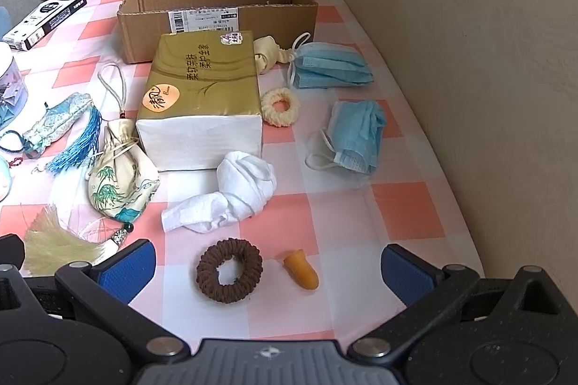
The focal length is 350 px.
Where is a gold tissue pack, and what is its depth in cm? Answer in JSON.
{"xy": [201, 95], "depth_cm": 26.8}
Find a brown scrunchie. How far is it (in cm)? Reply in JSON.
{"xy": [229, 269], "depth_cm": 24.3}
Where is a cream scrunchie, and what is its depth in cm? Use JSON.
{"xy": [280, 108], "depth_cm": 35.7}
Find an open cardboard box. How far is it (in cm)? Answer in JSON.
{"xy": [215, 17], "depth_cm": 36.7}
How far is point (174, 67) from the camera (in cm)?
29.3
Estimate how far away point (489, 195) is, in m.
0.257
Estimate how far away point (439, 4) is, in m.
0.300
